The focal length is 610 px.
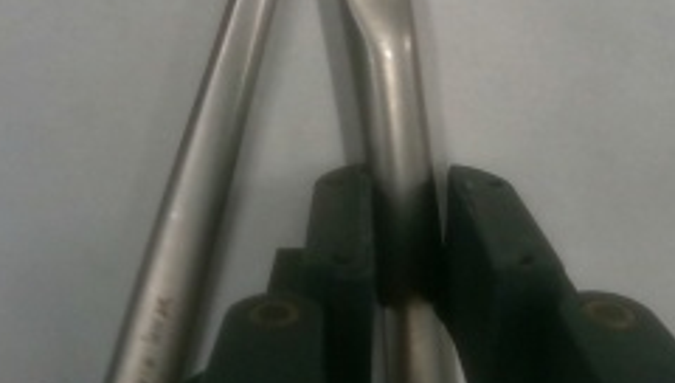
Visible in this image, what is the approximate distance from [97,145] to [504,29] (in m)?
0.07

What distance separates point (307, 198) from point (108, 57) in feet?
0.13

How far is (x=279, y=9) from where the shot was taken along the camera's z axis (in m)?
0.10

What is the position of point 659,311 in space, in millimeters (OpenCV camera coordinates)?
(63, 23, 117)

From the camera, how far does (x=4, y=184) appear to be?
0.10 metres

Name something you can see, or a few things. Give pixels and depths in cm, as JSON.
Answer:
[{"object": "knife", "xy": [397, 102], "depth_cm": 8.7}, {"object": "fork", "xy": [209, 139], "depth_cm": 10.3}]

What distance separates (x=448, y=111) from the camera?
4.20 inches

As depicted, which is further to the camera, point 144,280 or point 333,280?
point 144,280

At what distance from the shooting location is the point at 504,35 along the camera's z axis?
106mm

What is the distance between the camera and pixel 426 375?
9.1 centimetres

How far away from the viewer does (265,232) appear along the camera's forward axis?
96mm

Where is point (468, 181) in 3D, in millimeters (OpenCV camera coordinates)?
(19, -1, 87)

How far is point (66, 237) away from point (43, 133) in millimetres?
18

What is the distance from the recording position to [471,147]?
109 millimetres

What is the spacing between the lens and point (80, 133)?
10.3cm

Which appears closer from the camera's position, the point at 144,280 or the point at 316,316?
the point at 316,316

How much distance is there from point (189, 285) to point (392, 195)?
1.30 inches

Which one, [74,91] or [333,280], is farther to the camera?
[74,91]
